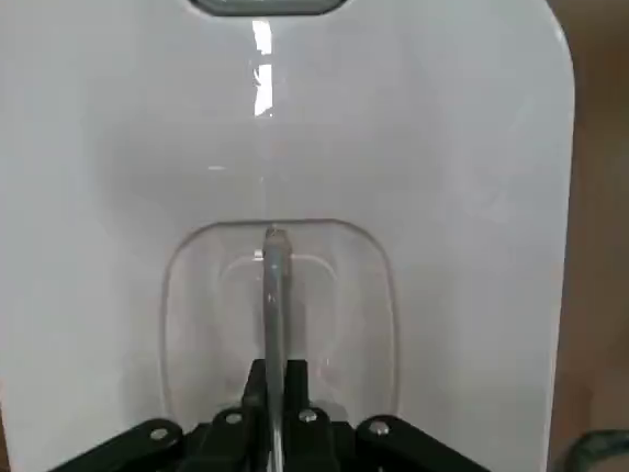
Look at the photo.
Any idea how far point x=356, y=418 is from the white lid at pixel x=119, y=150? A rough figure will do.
6 inches
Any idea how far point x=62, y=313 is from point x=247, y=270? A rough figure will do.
3 inches
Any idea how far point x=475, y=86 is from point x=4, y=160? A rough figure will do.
7 inches
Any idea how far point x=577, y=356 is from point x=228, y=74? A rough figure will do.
7 inches
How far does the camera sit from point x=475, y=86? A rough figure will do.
6 inches
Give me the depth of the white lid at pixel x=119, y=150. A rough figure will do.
6 inches
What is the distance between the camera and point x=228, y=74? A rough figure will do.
6 inches
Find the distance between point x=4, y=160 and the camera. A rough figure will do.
6 inches
